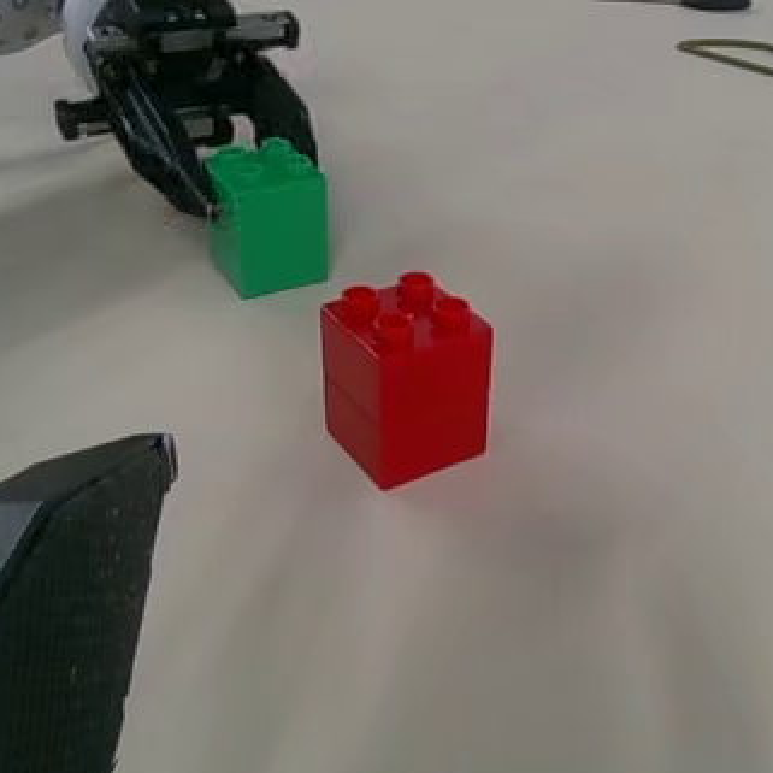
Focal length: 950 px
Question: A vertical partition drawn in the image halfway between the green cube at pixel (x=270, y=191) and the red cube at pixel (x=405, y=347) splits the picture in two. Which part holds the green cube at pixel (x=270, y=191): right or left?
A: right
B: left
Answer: B

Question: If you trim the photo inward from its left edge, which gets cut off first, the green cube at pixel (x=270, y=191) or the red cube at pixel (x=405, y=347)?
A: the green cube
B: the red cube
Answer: A

